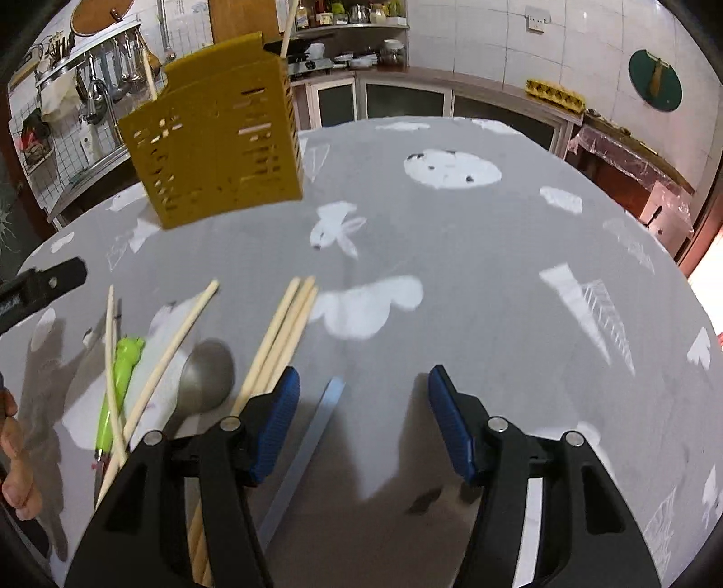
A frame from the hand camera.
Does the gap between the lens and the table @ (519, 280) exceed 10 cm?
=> yes
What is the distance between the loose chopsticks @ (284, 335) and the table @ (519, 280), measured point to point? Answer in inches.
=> 5.9 in
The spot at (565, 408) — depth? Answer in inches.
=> 4.3 in
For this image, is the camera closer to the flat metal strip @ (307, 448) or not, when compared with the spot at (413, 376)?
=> yes
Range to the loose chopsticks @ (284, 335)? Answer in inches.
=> 5.6 in
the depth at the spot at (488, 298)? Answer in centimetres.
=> 15.6 cm
